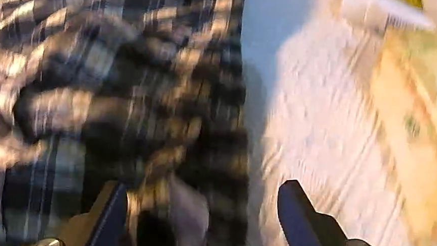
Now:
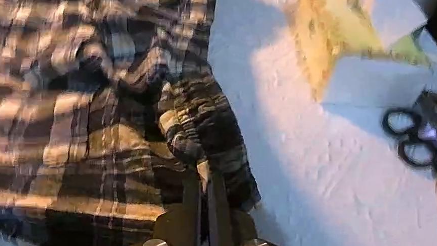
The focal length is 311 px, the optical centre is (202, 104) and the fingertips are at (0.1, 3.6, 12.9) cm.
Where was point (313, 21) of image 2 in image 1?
[417, 119]
